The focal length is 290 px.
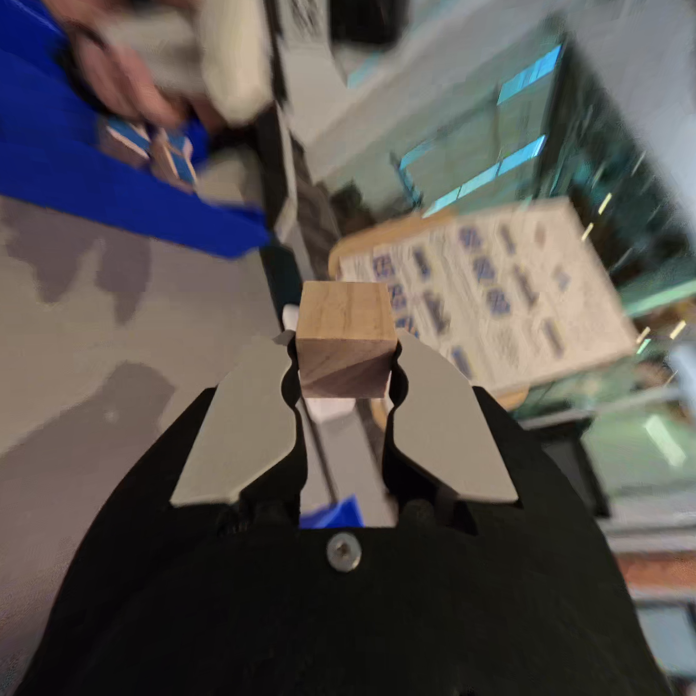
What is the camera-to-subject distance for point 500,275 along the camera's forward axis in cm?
45.8

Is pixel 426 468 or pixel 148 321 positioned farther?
pixel 148 321

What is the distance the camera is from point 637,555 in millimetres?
2107

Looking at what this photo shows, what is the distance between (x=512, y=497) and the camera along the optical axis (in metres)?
0.06

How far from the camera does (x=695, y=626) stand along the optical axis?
539 millimetres

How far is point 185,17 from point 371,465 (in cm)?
63.8

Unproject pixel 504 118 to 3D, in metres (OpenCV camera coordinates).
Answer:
(2.064, -3.037, 3.862)

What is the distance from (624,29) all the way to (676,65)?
478 mm

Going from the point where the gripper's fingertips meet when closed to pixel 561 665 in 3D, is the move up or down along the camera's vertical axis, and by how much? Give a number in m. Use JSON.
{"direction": "down", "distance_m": 0.048}

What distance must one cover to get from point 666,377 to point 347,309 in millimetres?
4504

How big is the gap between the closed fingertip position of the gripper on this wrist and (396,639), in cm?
11.5

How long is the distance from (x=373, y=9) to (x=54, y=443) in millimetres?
373

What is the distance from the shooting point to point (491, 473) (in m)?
0.07

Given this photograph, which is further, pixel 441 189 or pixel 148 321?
pixel 441 189

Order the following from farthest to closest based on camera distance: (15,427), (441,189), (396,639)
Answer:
(441,189)
(15,427)
(396,639)

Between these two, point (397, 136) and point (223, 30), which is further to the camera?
point (397, 136)

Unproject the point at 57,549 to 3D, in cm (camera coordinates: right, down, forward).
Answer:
(-21.2, 14.7, 21.3)

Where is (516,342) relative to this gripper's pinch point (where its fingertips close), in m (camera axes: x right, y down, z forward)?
(0.251, -0.002, 0.288)

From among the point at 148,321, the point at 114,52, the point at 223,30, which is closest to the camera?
the point at 223,30

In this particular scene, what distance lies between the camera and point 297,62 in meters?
2.48

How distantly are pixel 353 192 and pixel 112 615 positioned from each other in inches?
175.47

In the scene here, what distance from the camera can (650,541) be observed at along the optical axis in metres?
3.15

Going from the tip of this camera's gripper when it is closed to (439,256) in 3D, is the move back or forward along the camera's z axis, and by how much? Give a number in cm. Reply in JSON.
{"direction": "forward", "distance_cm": 32.3}

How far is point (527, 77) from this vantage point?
3.38m

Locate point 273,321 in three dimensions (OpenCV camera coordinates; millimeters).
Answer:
(-132, -47, 520)

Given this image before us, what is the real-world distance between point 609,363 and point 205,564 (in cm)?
459.5

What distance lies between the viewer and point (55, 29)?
0.30m
